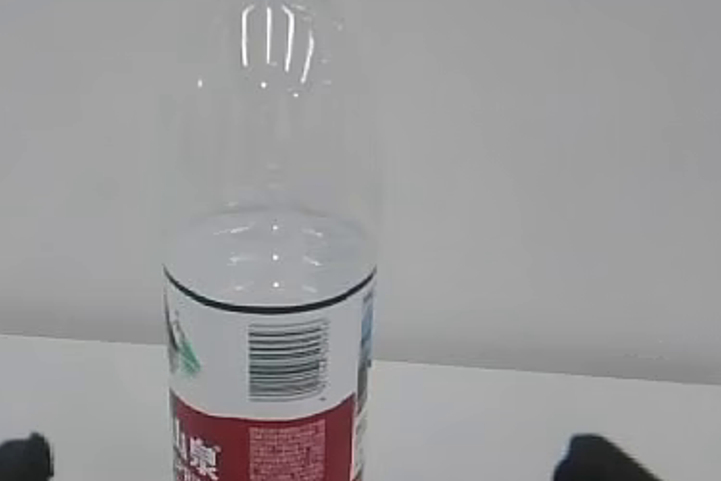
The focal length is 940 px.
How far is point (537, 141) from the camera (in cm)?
42.7
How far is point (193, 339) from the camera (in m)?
0.264
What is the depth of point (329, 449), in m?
0.280
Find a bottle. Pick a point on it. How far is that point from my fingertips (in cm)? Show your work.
Where the fingertips would meet: pixel (295, 473), depth ≈ 12.1 cm
Bottle: pixel (272, 179), depth ≈ 24.8 cm
Forward = object depth - fingertip depth = 24.8 - 12.1 = 12.7 cm
Right of the fingertips ≈ -0.7 cm
Down from the fingertips ≈ -5.0 cm
Total distance = √(forward² + right² + down²) = √(12.7² + (-0.7)² + (-5.0)²) = 13.7 cm
